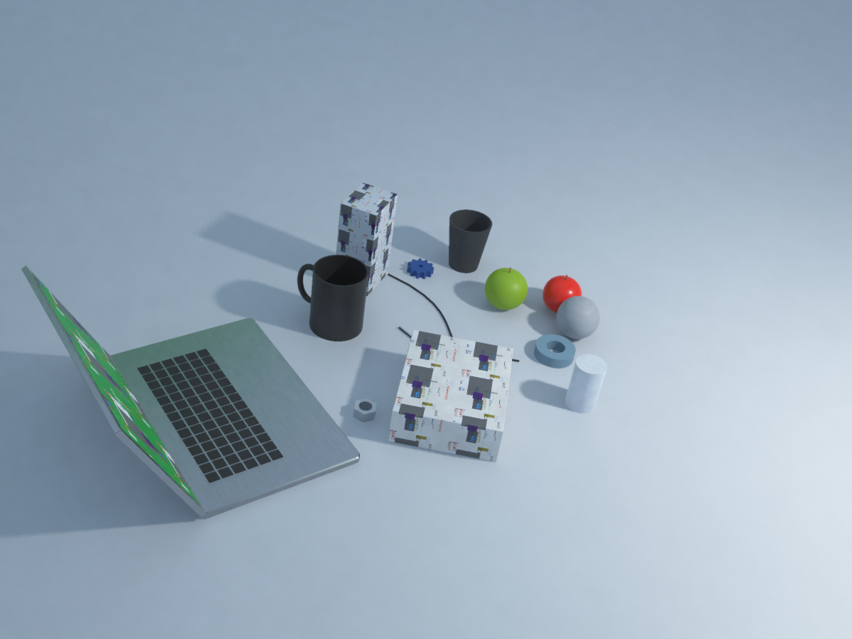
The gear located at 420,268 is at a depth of 6.1 feet.
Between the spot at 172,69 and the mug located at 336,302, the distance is 3.5 feet.
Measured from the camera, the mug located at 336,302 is 5.3 feet away.
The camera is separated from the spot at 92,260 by 5.8 feet.
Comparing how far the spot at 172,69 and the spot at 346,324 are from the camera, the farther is the spot at 172,69.
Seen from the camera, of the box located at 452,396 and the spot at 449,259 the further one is the spot at 449,259.
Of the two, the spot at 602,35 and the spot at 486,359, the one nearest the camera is the spot at 486,359.
